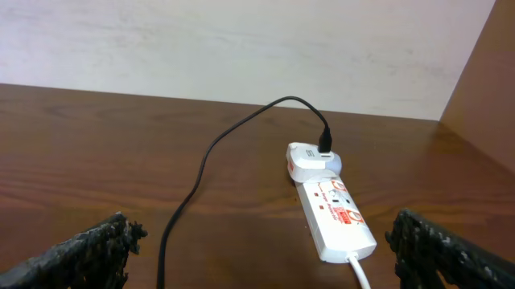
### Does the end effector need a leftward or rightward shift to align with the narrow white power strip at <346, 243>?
right

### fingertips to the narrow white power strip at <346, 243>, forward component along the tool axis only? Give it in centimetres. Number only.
13.6

